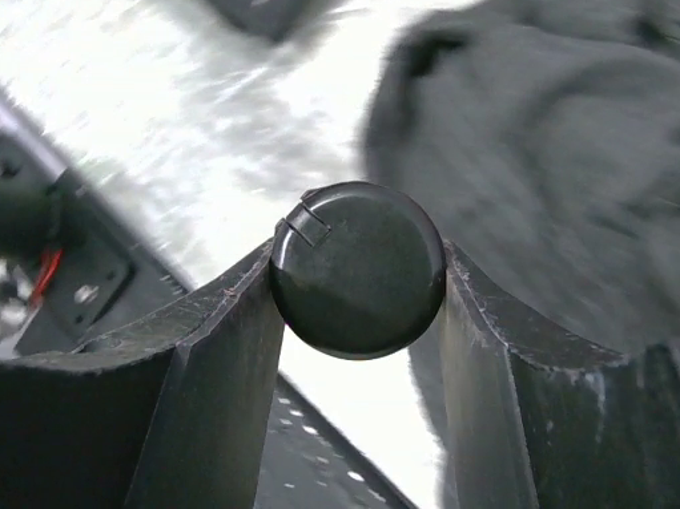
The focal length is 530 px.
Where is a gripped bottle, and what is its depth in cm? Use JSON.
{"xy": [358, 271], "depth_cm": 12.4}
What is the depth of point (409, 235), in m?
0.125
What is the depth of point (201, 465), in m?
0.080
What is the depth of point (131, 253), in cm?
39.2
